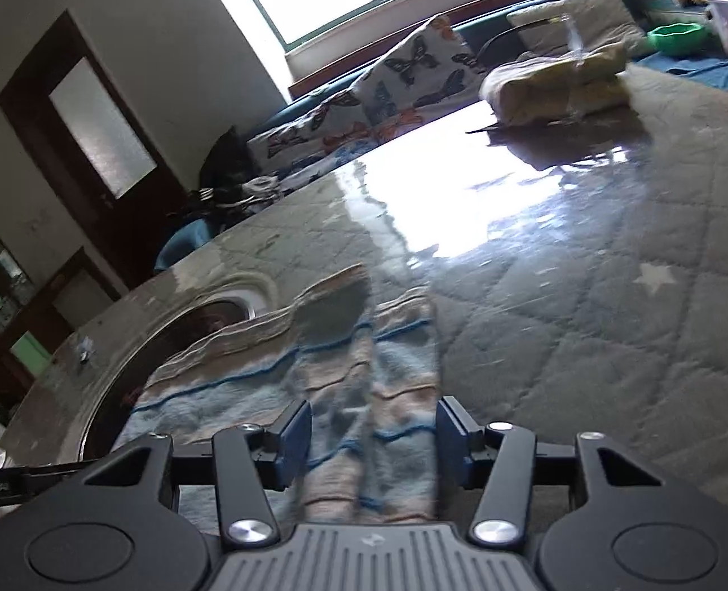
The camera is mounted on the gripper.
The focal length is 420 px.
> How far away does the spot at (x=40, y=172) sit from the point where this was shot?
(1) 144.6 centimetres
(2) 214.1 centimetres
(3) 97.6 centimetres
(2)
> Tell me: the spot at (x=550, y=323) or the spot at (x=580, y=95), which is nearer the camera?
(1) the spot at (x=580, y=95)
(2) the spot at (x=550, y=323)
(2)
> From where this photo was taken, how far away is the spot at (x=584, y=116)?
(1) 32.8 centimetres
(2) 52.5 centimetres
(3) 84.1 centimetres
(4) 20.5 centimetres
(1)
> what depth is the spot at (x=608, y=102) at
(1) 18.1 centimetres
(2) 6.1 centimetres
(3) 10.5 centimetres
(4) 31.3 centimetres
(4)
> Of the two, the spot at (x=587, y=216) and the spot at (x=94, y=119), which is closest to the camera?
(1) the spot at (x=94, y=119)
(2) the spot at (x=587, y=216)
(2)
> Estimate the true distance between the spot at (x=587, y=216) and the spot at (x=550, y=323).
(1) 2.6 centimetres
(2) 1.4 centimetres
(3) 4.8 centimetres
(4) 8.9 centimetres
(4)
